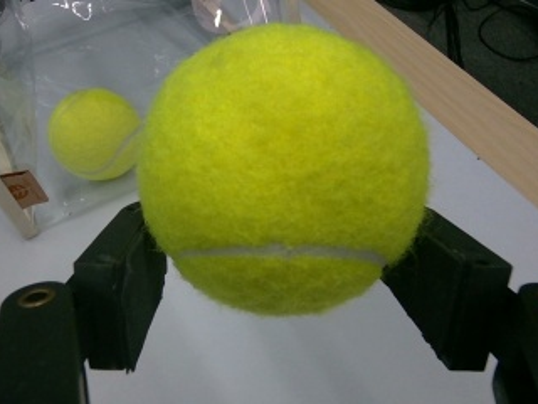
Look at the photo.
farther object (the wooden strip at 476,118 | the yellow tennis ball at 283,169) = wooden strip
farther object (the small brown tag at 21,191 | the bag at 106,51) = bag
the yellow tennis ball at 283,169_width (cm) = 5
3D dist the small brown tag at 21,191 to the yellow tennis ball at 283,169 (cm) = 24
